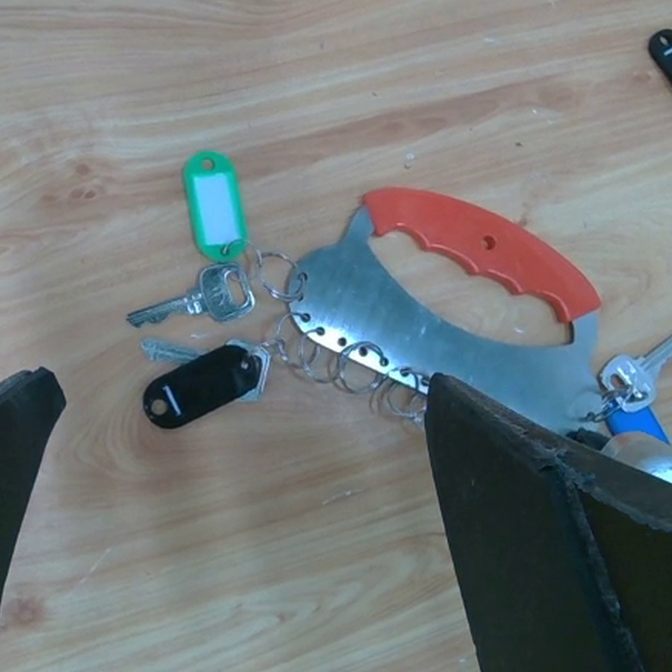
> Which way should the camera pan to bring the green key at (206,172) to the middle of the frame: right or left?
left
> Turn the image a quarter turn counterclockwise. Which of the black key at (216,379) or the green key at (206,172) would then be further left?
the green key
